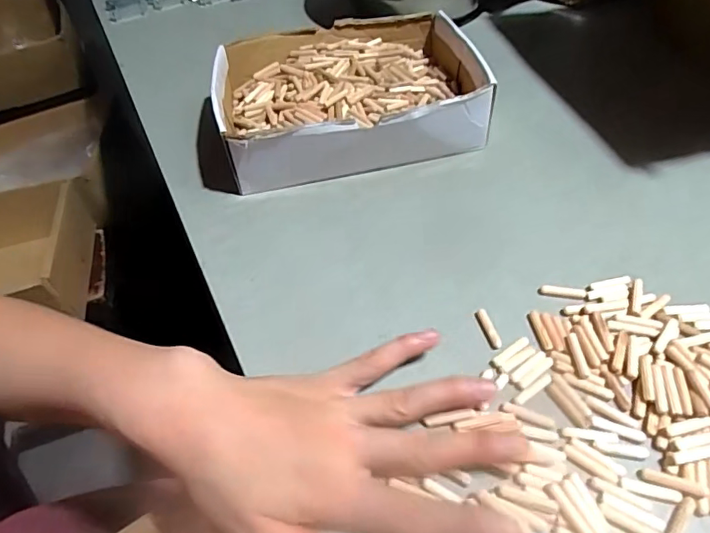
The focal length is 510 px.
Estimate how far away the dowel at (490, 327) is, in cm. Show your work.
Opposite edges: (478, 309), (499, 349)
Real span ~ 3.0 cm
Apparent span = sqrt((499 - 478)**2 + (349 - 309)**2) = 45 px
Distance = focal length * real span / apparent span = 510 * 3.0 / 45 = 34.0 cm
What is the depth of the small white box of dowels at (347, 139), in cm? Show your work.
Opposite edges: (214, 123), (491, 72)
Real span ~ 27.8 cm
Apparent span = sqrt((491 - 214)**2 + (123 - 72)**2) = 282 px
Distance = focal length * real span / apparent span = 510 * 27.8 / 282 = 50.3 cm
